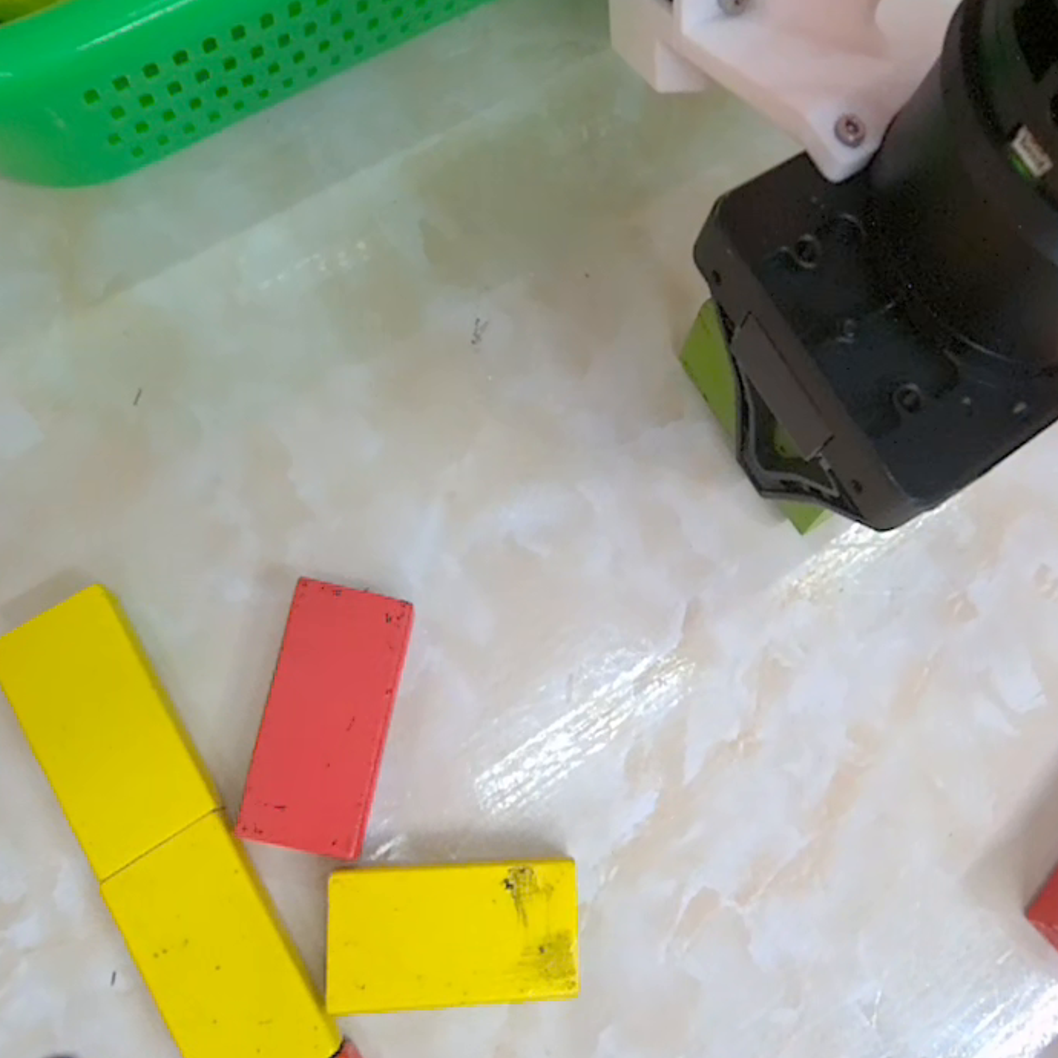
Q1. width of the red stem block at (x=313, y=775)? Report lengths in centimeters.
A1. It's about 3.0 centimeters across.

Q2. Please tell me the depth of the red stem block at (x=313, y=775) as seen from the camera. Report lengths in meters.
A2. It's 0.250 meters away.

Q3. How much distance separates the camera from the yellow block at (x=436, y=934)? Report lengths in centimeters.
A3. 24.6 centimeters, roughly.

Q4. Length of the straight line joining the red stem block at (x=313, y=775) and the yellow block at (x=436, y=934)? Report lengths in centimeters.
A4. ~4.6 centimeters

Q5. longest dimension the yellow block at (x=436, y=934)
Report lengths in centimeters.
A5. 5.9 centimeters or so.

